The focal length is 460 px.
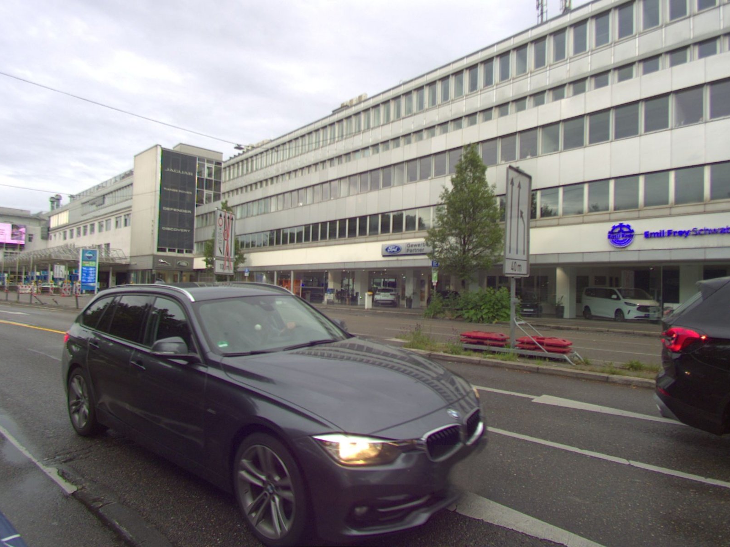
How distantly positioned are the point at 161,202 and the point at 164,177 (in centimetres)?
329

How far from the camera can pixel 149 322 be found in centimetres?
427

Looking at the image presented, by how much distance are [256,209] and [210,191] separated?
17.3m

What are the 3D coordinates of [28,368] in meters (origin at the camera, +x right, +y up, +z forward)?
(-5.71, -1.57, 7.35)

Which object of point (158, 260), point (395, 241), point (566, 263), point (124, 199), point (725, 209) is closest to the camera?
point (725, 209)

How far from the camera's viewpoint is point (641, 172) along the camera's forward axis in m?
22.6

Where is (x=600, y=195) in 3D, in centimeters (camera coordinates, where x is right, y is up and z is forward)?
(1328, 429, 2680)

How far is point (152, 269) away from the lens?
56.5 meters

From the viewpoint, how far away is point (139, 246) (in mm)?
59492

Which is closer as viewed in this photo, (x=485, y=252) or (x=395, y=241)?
(x=485, y=252)

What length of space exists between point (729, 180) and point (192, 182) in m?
55.6

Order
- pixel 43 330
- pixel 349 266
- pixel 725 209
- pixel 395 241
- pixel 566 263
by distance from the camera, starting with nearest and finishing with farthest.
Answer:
pixel 43 330, pixel 725 209, pixel 566 263, pixel 395 241, pixel 349 266

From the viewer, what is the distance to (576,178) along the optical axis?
80.8 feet

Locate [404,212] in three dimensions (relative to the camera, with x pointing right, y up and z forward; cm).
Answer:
(279, 433, 3348)

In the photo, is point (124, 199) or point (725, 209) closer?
point (725, 209)

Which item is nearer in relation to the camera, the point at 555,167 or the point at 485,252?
the point at 555,167

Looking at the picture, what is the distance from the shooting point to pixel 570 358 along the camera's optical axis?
8.04 m

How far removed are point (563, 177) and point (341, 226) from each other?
67.6ft

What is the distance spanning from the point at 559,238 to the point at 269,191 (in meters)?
30.4

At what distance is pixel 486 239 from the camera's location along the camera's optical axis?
25.0 meters

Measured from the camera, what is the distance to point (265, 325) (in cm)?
426

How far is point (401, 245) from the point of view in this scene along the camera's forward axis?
108 ft

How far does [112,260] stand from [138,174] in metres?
12.0
